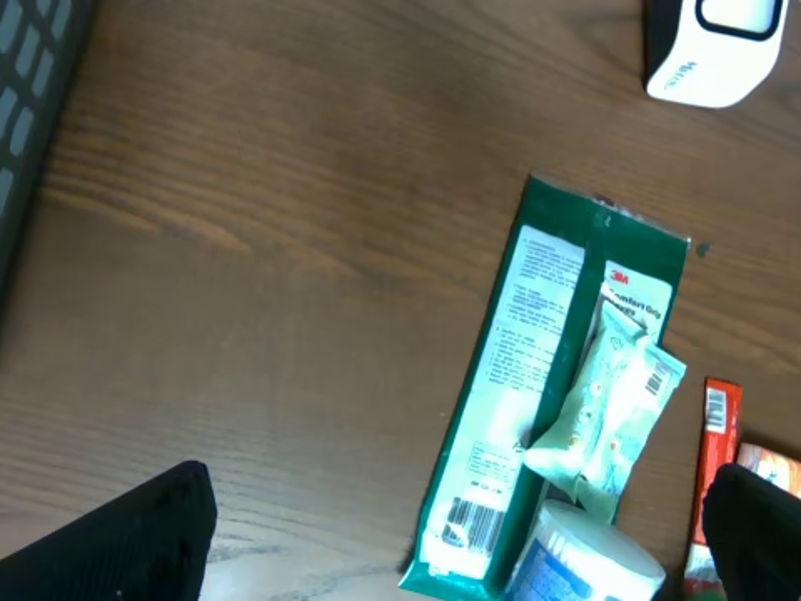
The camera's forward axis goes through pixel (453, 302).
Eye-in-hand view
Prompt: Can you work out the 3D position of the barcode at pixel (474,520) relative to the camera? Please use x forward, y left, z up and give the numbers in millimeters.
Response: (362, -13, -146)

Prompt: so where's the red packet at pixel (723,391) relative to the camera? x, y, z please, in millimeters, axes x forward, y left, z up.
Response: (426, -212, -71)

